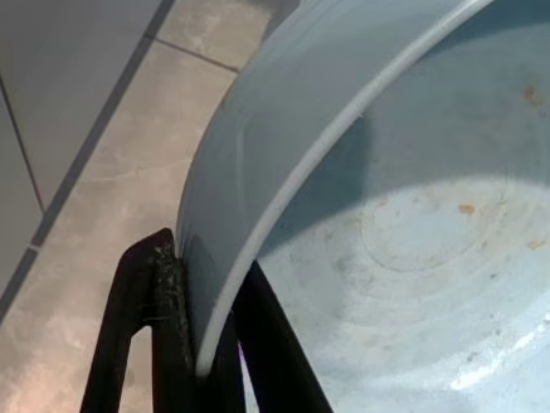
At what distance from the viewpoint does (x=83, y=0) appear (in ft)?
1.662

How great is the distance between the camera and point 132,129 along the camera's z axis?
759 mm

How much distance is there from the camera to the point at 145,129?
0.761 meters

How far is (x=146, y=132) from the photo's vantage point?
2.490 feet

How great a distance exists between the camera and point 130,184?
0.732m

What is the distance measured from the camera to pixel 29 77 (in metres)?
0.467

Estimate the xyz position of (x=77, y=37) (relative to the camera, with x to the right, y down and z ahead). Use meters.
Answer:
(-0.127, -0.108, 0.523)

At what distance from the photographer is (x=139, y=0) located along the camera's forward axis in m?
0.625

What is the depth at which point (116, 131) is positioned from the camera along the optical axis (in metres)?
0.754

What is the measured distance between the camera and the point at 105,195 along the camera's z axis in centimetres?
72.2
